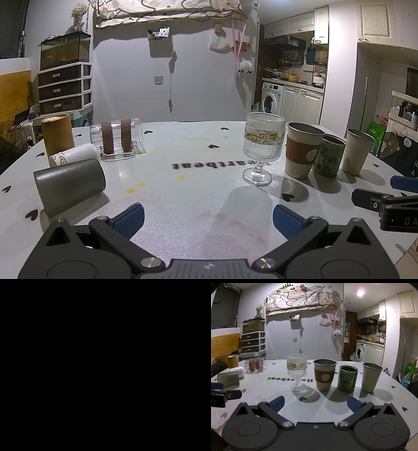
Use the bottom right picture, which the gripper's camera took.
1. In terms of distance from the camera, does the spot at (288, 349) exceed the steel cup seen at (371, 376)?
yes
2. What's the distance to the sleeved cup seen at (325, 375) from the camera position?
0.321 meters
3. Which one's nearer, the spot at (306, 324) or the green cup seen at (348, 379)?
the green cup seen at (348, 379)
4. What's the depth of the spot at (388, 326) in this frame?
1.363 meters
5. farther from camera: the spot at (390, 367) than the spot at (294, 320)?
yes
6. Give the depth of the spot at (295, 377) relative to the camera.
0.325 meters
